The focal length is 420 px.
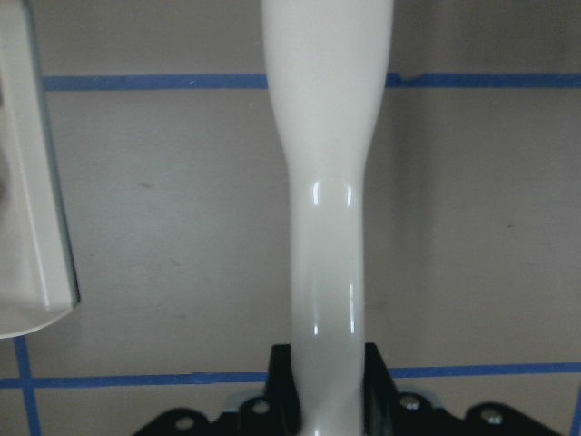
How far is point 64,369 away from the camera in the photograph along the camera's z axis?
13.64 inches

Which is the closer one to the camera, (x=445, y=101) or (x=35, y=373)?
(x=445, y=101)

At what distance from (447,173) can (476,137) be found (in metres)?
0.03

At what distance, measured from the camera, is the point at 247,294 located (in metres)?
0.34

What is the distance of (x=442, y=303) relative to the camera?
0.34 metres

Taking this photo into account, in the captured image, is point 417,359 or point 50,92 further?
point 417,359

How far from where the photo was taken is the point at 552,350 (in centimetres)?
36.1

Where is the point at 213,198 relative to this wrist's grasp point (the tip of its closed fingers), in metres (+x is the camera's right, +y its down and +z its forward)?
(-0.070, -0.073, 0.153)

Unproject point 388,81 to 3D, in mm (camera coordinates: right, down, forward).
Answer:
(69, -98, 298)

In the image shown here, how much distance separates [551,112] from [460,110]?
0.223 ft

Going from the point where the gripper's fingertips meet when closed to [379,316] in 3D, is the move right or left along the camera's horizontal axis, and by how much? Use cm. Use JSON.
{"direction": "right", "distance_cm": 5.9}

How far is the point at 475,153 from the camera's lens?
314 millimetres

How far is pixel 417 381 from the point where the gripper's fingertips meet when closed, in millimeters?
239

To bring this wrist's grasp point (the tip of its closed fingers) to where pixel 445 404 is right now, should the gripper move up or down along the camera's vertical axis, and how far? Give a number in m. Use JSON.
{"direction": "down", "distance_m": 0.106}

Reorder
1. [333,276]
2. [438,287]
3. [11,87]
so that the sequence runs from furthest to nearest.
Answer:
1. [438,287]
2. [11,87]
3. [333,276]

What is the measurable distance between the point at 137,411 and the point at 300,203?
310 millimetres

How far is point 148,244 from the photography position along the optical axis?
0.32m

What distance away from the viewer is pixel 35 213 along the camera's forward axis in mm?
310

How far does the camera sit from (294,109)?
0.14m

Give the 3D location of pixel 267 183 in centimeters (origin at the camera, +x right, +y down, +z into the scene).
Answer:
(-1.8, -2.7, 31.3)

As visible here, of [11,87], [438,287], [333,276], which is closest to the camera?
[333,276]

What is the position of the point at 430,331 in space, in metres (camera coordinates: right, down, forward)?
(0.116, 0.093, 0.351)

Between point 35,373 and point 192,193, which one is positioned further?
point 35,373

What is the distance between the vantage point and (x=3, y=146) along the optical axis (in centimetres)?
29.7

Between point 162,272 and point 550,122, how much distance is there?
0.31 m

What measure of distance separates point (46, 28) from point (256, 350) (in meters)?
0.28

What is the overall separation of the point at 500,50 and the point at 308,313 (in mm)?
259
